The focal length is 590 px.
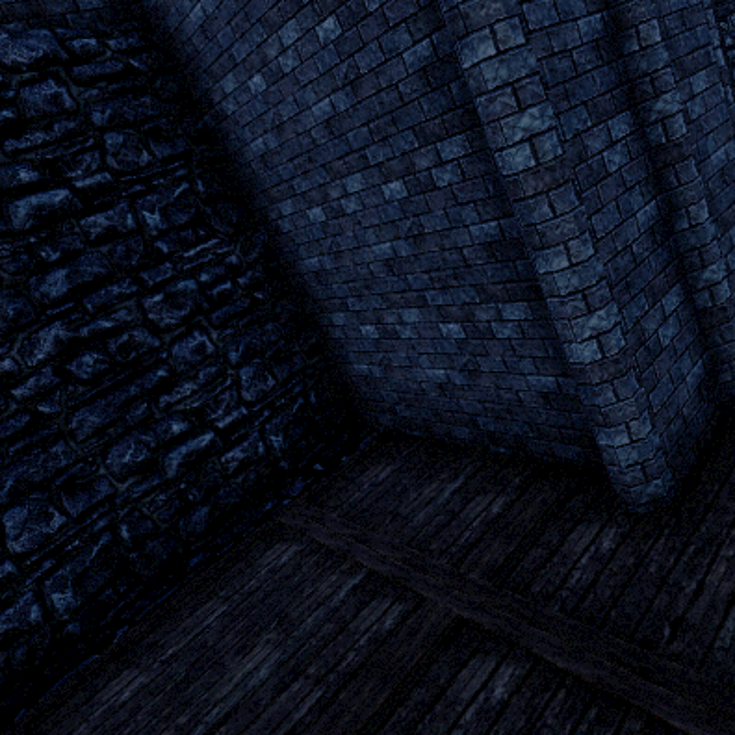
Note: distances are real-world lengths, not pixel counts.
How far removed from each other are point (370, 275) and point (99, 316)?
2.94m

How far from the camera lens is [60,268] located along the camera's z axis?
21.8ft

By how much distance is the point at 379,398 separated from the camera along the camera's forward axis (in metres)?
7.86

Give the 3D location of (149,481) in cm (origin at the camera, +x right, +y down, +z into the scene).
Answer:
(-230, 118, 707)

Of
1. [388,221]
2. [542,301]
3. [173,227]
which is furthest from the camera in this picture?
[173,227]

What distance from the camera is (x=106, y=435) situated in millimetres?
6841

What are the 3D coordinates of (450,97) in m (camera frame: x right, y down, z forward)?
(0.65, -2.11, 4.37)

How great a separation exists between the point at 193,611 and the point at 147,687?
0.81 m

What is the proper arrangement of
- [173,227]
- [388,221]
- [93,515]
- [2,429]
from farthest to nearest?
[173,227] → [93,515] → [2,429] → [388,221]

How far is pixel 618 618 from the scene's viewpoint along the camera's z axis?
3989mm

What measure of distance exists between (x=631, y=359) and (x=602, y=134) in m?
1.70

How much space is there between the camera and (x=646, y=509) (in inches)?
184

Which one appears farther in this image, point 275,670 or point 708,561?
point 275,670

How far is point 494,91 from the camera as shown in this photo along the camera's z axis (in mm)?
3610

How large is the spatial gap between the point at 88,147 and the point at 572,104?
5.41m

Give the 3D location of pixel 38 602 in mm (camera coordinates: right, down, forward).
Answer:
(-3047, 2160, 6461)

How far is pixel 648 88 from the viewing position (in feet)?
13.8

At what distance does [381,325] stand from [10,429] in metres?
3.75

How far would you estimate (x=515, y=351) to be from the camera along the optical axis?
17.6 feet

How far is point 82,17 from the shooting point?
22.9 feet

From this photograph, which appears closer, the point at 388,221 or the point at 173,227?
the point at 388,221

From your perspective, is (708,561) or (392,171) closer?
(708,561)

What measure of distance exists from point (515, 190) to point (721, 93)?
3023 mm
